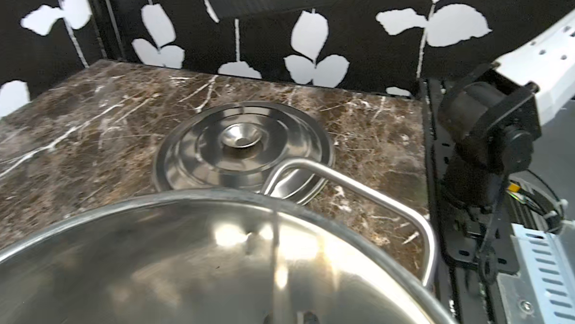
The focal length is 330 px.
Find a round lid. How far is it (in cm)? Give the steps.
Location: (224, 148)
Opposite edges: (160, 146), (331, 146)
Size in the image = 331 - 160 = 171 px
Real size: about 25.9 cm
Depth = focal length * real size / size in the image = 330 * 25.9 / 171 = 50.0 cm
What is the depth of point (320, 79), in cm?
72.6
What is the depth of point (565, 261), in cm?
34.1
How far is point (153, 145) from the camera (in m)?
0.506
